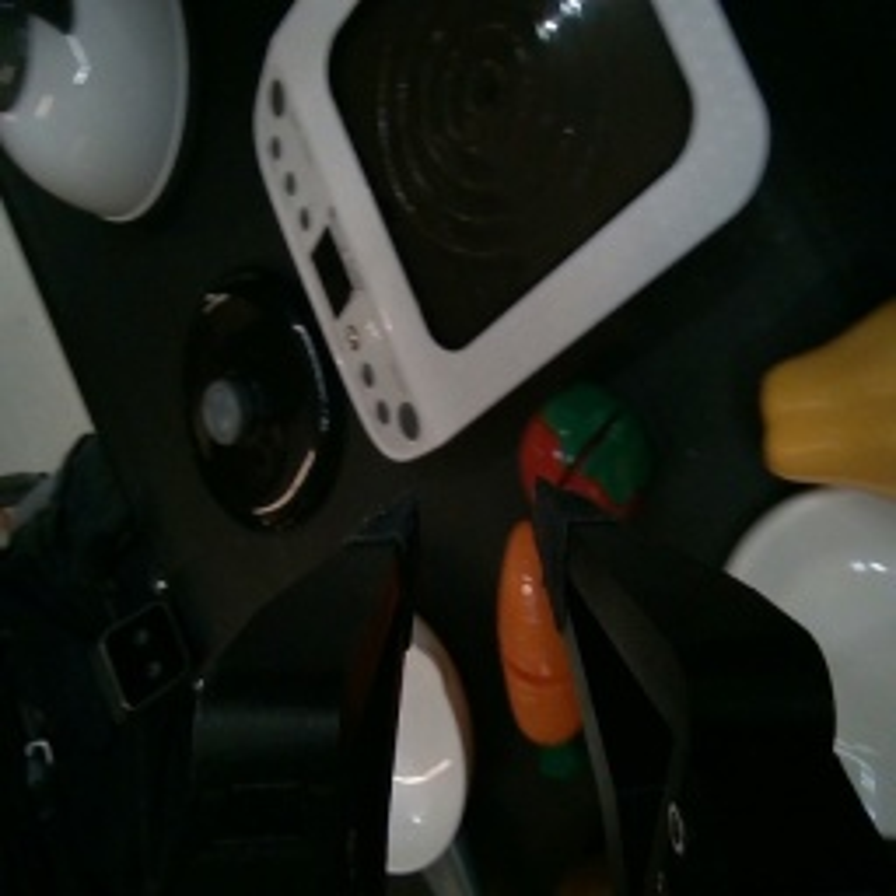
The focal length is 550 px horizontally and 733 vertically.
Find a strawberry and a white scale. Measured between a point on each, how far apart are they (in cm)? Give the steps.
Strawberry: pixel (589, 453), depth ≈ 20.5 cm
White scale: pixel (488, 180), depth ≈ 21.6 cm
Gap in the image plane ≈ 8.8 cm
Depth gap = 21.6 - 20.5 = 1.1 cm
Total distance = sqrt(gap in the image plane^2 + depth gap^2) = sqrt(8.8^2 + 1.1^2) = 8.9 cm
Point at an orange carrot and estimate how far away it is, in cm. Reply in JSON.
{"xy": [526, 642], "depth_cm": 22.8}
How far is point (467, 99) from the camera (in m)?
0.216
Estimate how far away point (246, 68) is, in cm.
30.8
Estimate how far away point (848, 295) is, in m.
0.198
